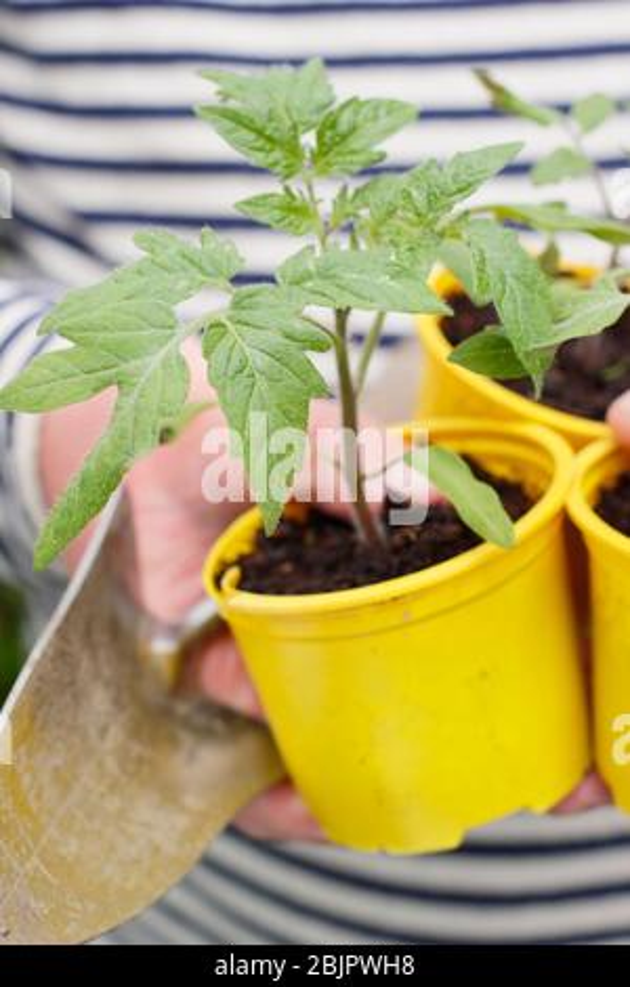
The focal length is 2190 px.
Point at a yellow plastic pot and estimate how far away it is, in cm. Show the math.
Position in the image: (429, 673)
Endpoints: (320, 820), (572, 458)
Span in pixels = √((572 − 320)² + (820 − 458)²) = 441 px
Physical span ≈ 10.5 cm
Depth = focal length × physical span / span in pixels = 2190 × 10.5 / 441 = 52.1 cm
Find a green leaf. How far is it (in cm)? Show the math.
Position in the image: (265, 385)
Endpoints: (257, 288), (271, 532)
Span in pixels = √((271 − 257)² + (532 − 288)²) = 244 px
Physical span ≈ 4.8 cm
Depth = focal length × physical span / span in pixels = 2190 × 4.8 / 244 = 43.1 cm
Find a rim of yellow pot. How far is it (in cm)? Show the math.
Position in the image: (418, 578)
Endpoints: (217, 599), (574, 460)
Span in pixels = √((574 − 217)² + (599 − 460)²) = 383 px
Physical span ≈ 8.9 cm
Depth = focal length × physical span / span in pixels = 2190 × 8.9 / 383 = 50.9 cm
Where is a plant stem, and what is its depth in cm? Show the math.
Position in the image: (351, 433)
Endpoints: (337, 309), (366, 540)
Span in pixels = √((366 − 337)² + (540 − 309)²) = 233 px
Physical span ≈ 5.6 cm
Depth = focal length × physical span / span in pixels = 2190 × 5.6 / 233 = 52.6 cm
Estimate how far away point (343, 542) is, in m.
0.543
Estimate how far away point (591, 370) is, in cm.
58.1
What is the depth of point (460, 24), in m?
0.666
